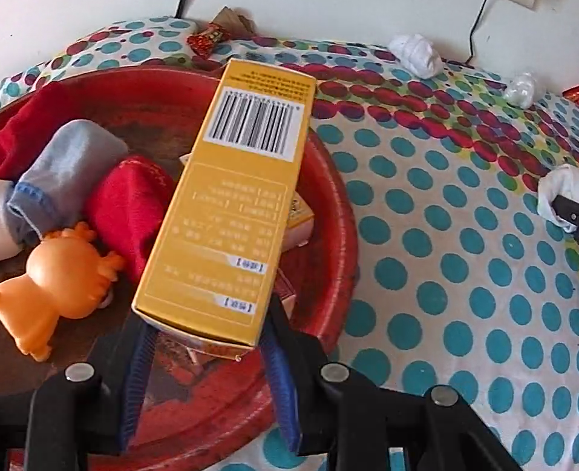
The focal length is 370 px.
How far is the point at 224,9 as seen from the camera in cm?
37.6

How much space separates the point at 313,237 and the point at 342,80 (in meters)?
0.21

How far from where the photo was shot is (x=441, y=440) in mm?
61

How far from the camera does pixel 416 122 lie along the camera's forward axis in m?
0.34

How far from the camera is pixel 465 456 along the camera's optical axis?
0.06m

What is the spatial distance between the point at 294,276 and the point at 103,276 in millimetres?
115

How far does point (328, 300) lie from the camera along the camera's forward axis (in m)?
0.19

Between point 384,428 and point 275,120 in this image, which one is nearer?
point 384,428

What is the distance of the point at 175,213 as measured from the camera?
83 millimetres

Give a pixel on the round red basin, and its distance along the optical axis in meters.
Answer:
[333,261], 0.211 meters

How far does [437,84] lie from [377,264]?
27.1 centimetres

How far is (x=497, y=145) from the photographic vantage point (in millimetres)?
345

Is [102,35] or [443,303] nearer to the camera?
[443,303]

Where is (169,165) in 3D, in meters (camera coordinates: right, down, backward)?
(-0.092, -0.054, -0.273)

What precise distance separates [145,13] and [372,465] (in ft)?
1.61

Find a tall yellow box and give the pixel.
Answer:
[229,207]

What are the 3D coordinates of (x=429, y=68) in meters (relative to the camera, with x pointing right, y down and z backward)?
(0.167, -0.179, -0.369)

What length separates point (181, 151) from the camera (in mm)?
283

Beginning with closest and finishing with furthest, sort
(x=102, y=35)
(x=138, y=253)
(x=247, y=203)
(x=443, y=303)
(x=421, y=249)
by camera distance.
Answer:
1. (x=247, y=203)
2. (x=138, y=253)
3. (x=443, y=303)
4. (x=421, y=249)
5. (x=102, y=35)
